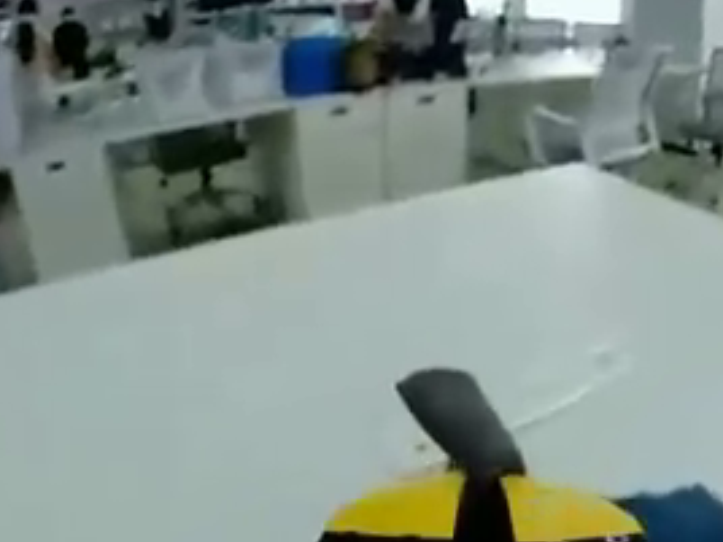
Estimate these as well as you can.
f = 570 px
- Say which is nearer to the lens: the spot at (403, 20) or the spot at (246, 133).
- The spot at (246, 133).
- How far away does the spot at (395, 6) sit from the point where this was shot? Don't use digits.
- Thirteen feet.
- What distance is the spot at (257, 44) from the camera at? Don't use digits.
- Seven feet.
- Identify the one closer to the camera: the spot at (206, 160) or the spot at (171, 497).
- The spot at (171, 497).
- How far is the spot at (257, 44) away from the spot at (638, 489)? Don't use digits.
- Seven feet.
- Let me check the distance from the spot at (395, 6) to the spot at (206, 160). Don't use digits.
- Seven feet.
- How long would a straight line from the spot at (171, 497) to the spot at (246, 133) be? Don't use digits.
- Nine feet.
